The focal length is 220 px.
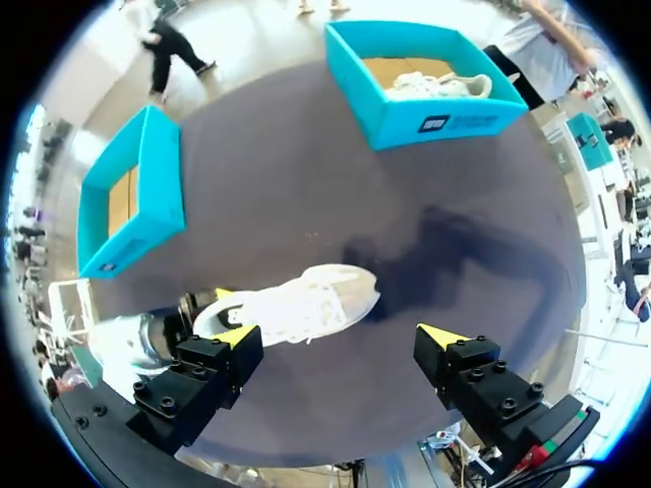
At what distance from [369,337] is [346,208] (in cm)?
22.7

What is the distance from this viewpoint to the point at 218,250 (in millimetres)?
358

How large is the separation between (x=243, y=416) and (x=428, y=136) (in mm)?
711

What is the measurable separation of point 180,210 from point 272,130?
0.829ft

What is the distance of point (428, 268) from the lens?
35.9 centimetres

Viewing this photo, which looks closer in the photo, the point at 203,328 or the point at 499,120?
the point at 203,328

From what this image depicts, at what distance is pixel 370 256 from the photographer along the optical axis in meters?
0.36

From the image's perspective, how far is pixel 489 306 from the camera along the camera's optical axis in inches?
13.93

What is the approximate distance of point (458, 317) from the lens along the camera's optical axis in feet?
1.16

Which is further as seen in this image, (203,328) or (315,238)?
(315,238)

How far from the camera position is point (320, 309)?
0.896 ft

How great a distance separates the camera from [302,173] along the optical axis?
369 mm

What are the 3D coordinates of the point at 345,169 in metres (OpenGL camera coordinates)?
(0.010, 0.146, -0.369)

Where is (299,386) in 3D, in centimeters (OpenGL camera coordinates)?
(-7.7, -26.0, -34.2)

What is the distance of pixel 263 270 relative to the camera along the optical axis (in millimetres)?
356

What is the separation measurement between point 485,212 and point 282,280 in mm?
422

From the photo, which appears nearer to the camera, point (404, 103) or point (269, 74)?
point (404, 103)
